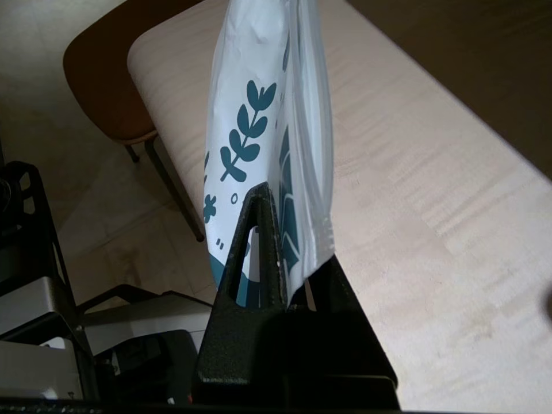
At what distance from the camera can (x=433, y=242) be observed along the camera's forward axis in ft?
0.80

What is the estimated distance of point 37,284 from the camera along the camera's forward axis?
0.47 meters

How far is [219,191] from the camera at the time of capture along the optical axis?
0.455ft

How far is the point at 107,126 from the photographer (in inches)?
29.28

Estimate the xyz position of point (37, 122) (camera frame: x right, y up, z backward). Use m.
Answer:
(-1.043, 0.368, -1.530)

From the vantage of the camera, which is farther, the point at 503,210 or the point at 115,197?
the point at 115,197

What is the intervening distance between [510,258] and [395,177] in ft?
0.27

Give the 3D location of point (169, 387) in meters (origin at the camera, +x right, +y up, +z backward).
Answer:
(-0.208, -0.353, -0.707)

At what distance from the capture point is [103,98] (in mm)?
783

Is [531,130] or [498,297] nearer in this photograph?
[498,297]

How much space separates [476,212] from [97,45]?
3.054 feet

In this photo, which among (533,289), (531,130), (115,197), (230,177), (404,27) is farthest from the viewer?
(115,197)

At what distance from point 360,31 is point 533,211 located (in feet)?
0.65

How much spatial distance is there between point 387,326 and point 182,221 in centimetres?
102.4

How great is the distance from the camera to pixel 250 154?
134 millimetres

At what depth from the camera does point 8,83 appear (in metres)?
1.70

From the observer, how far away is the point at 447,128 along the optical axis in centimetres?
27.8

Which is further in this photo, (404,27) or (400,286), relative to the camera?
(404,27)

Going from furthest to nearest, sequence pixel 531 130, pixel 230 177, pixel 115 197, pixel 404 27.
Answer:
pixel 115 197
pixel 404 27
pixel 531 130
pixel 230 177

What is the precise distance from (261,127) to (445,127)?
0.20 meters

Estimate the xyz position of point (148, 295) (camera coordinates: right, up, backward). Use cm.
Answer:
(-29.4, -20.2, -82.9)

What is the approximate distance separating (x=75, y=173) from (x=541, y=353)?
1.48m

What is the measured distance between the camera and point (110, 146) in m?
1.39
